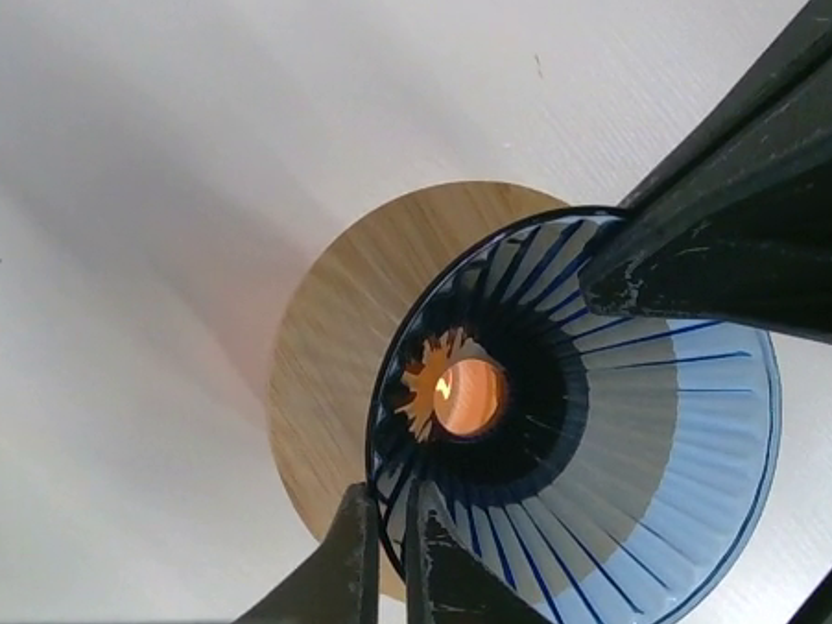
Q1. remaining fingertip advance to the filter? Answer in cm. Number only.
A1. 3.7

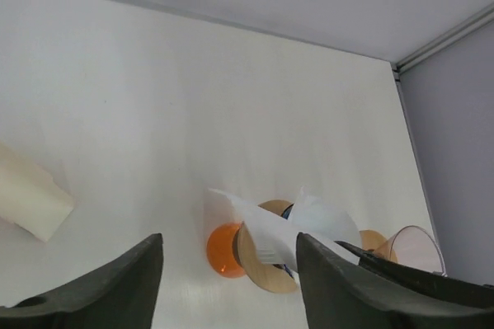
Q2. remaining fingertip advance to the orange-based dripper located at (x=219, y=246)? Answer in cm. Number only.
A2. 17.3

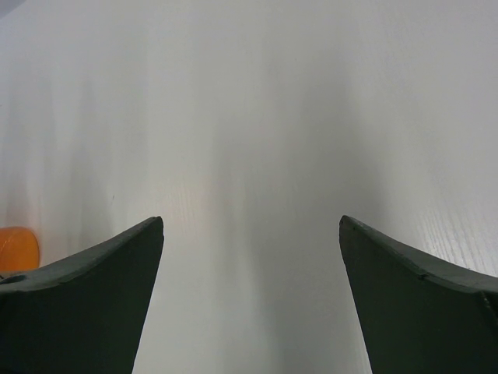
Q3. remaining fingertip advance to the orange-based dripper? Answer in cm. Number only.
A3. 8.5

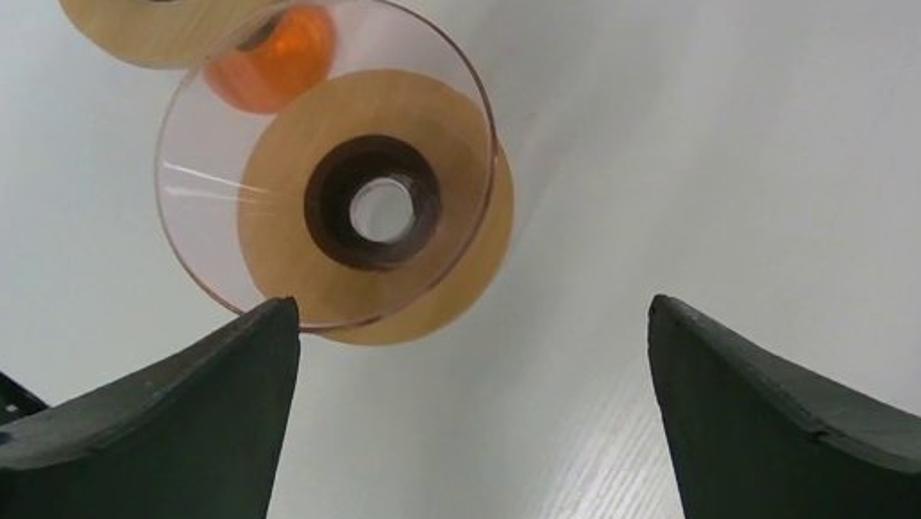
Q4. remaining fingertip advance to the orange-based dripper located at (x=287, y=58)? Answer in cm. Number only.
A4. 14.4

